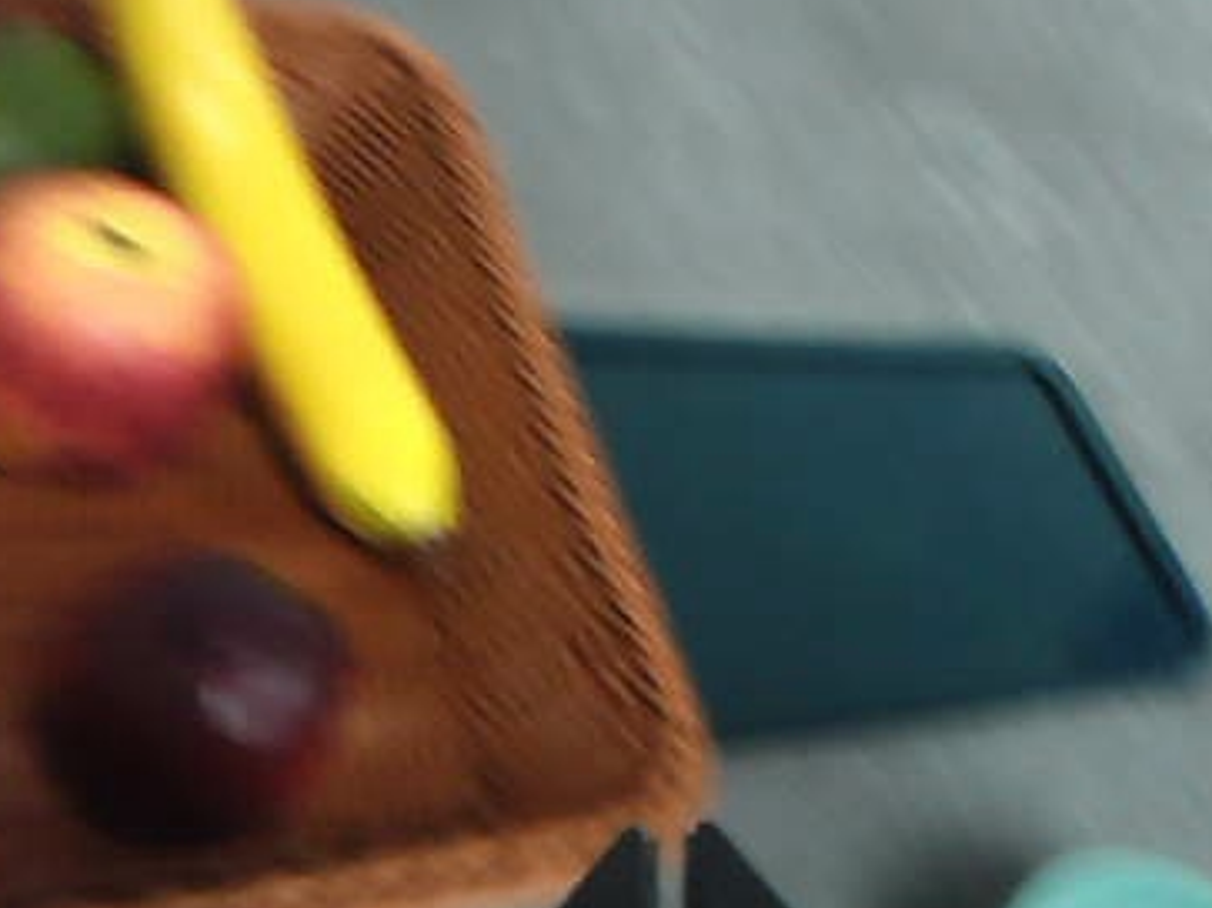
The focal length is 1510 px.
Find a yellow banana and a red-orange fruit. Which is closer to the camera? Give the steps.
Yellow banana: pixel (265, 205), depth: about 40.7 cm
Red-orange fruit: pixel (78, 318), depth: about 34.1 cm
Comparison: 34.1 < 40.7
Closer to the camera: red-orange fruit
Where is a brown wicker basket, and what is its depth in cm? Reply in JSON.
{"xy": [582, 709], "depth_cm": 37.3}
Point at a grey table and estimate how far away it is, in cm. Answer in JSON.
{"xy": [986, 105], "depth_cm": 75.5}
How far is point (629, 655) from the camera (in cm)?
36.9
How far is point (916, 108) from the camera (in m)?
0.72
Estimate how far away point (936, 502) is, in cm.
54.9
